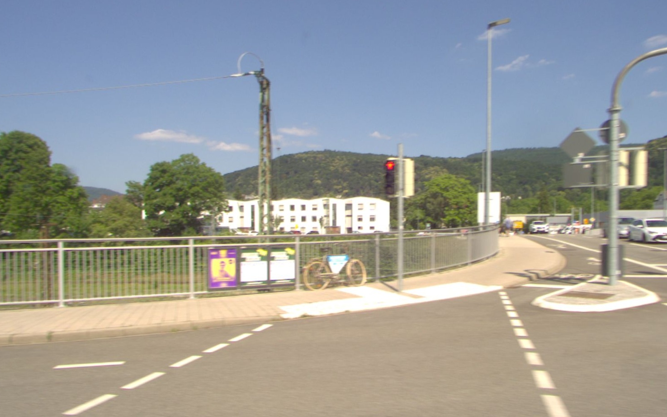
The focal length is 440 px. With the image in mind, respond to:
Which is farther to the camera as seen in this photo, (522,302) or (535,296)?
(535,296)

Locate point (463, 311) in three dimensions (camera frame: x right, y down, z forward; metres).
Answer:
(2.44, 1.85, 8.16)

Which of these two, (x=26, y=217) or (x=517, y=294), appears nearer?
(x=517, y=294)

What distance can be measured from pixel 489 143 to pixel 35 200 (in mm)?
87338

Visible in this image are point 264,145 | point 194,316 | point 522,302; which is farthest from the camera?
point 264,145

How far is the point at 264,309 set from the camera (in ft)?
27.7

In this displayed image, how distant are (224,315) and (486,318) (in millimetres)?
4558

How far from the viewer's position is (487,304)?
29.1 feet

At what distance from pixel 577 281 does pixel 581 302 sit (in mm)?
4403

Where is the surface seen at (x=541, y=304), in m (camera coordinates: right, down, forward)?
(4.03, 1.79, 8.42)

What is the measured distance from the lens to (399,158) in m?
10.5

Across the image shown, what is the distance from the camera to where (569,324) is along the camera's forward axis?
681cm

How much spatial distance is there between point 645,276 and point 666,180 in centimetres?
4542

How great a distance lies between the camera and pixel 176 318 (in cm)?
753

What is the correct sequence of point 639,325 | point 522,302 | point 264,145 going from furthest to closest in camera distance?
point 264,145, point 522,302, point 639,325

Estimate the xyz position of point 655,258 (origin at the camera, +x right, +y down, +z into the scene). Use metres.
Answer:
(13.20, 1.95, 17.79)

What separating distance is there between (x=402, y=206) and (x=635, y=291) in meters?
5.41

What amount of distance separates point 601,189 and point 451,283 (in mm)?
4254

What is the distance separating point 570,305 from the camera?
7.96 metres

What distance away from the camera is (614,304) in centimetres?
798

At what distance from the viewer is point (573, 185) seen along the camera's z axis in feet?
35.5

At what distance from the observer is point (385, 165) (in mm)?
10537

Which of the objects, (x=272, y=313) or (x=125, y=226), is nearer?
(x=272, y=313)
